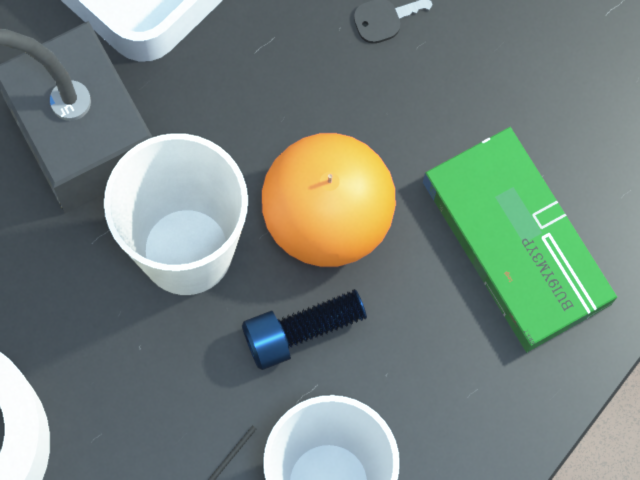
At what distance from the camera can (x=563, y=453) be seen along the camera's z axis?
1029 mm

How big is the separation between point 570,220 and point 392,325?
12.8 cm

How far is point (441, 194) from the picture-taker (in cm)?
104.9

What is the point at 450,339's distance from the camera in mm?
1046

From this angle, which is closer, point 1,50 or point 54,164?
point 54,164

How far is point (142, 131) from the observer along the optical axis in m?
1.022

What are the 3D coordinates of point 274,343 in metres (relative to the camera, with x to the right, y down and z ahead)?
(-0.026, 0.060, 1.014)

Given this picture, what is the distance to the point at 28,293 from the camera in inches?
41.35

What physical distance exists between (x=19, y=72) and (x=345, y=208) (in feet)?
0.695

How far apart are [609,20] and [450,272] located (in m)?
0.196

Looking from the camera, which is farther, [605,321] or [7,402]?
[605,321]

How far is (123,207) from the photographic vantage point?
39.06 inches

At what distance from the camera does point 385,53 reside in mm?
1096

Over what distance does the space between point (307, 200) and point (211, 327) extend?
108 mm

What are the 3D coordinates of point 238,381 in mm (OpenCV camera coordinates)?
(-49, 84, 1037)

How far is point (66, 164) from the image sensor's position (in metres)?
1.015

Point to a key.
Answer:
[384, 18]

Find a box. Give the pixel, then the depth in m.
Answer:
[519,239], 1.042 m
